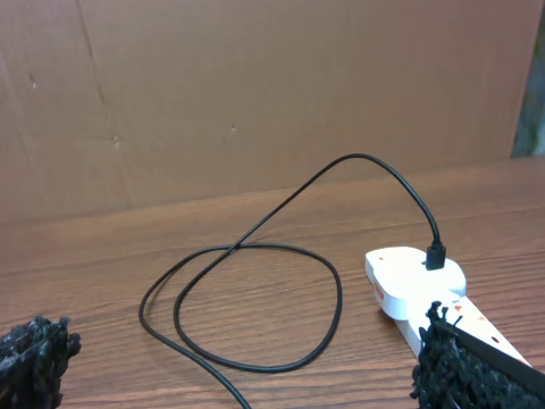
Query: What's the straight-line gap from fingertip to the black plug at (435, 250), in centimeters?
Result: about 25.4 cm
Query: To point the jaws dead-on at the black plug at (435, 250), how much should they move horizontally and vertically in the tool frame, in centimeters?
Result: right: 15.2 cm and down: 8.8 cm
